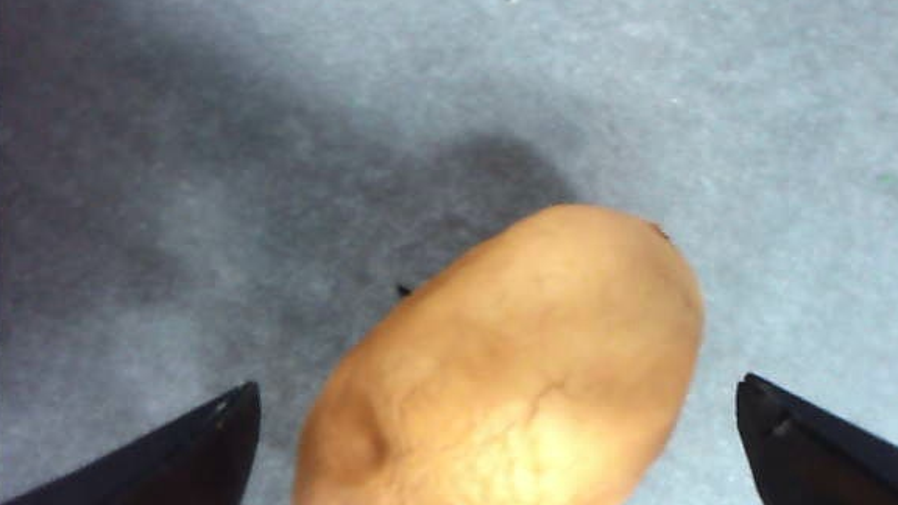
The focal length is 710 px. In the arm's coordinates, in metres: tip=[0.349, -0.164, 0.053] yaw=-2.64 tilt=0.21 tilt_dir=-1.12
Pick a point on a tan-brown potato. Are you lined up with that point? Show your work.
Tan-brown potato: pixel (505, 413)
Where the gripper would land: (501, 401)
Offset right in the image: about 0.001 m
Offset up in the image: about 0.003 m
Image right, in the arm's axes = (cos(yaw), sin(yaw)) = (cos(-2.64), sin(-2.64)) = (-0.877, -0.481)
Image up, in the arm's axes = (-sin(yaw), cos(yaw)) = (0.481, -0.877)
Move = offset right * image right + offset up * image up = 0.001 * (-0.877, -0.481) + 0.003 * (0.481, -0.877) = (0.001, -0.003) m
Goal = tip + move = (0.349, -0.164) + (0.001, -0.003) = (0.350, -0.167) m
Length of the move = sqrt(0.001^2 + (-0.003)^2) = 0.003 m
Lined up (within 0.02 m)? 0.003 < 0.02, so yes
